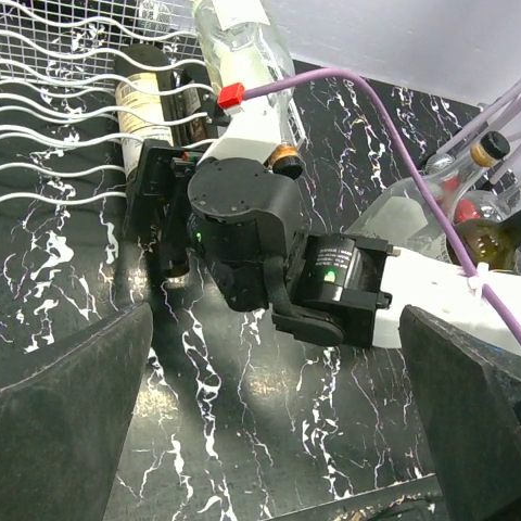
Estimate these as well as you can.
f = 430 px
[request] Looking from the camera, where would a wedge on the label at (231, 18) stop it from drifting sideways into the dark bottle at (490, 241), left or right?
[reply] right
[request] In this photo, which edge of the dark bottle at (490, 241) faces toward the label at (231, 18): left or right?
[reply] left
